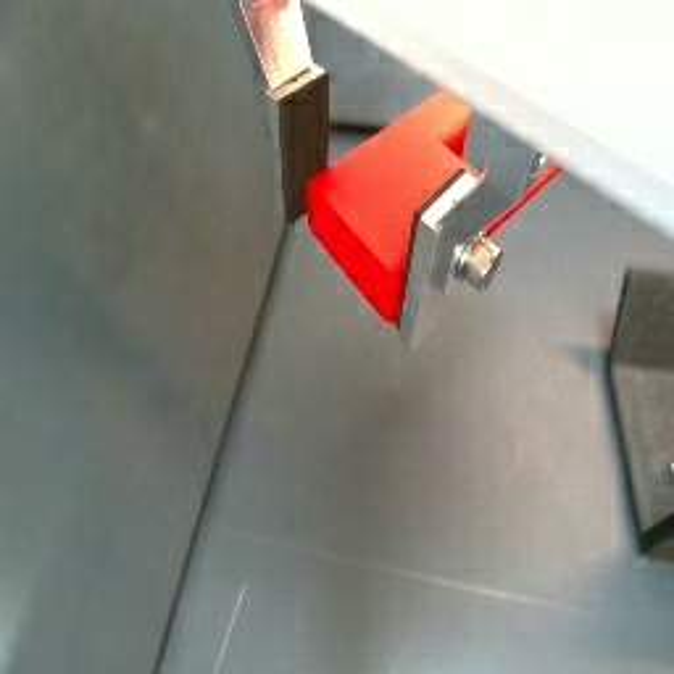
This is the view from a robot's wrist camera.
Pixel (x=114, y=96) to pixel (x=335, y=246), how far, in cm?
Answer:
13.9
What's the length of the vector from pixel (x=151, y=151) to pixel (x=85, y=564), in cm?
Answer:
15.4
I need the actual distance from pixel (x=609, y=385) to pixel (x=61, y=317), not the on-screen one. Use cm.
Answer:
27.8
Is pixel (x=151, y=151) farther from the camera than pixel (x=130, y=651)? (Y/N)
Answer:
Y
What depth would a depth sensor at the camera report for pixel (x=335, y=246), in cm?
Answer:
16.1
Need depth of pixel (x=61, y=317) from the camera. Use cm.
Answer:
17.3
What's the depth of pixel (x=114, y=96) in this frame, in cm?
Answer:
21.0
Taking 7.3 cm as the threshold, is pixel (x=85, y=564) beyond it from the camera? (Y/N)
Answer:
Y
